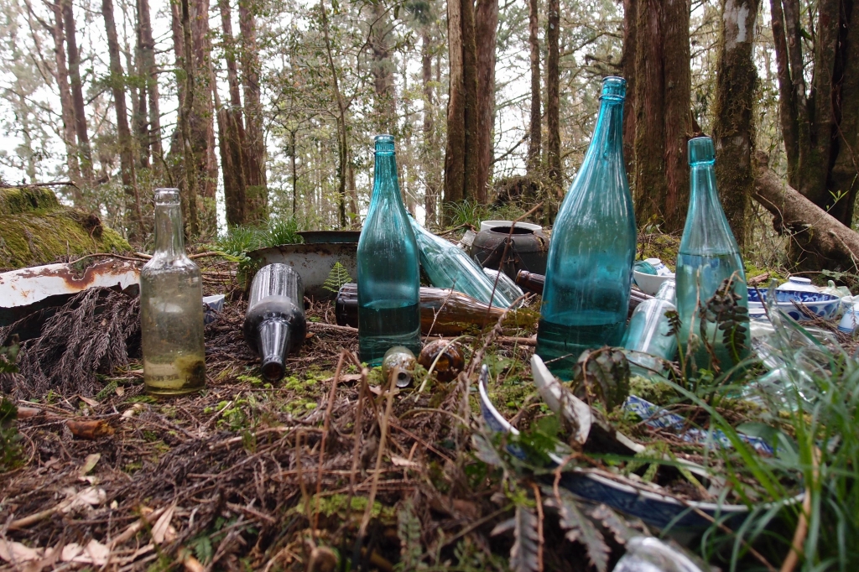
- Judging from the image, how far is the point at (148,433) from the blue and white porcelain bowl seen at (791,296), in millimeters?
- Roughly 1137 millimeters in a straight line.
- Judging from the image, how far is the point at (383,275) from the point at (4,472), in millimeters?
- Roughly 595 millimeters in a straight line.
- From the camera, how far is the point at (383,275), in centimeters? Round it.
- It's 107 centimeters away.
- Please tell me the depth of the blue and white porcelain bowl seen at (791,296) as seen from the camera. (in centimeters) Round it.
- It's roughly 117 centimeters from the lens.
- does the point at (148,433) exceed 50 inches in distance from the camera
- No.
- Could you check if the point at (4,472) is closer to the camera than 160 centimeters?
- Yes.
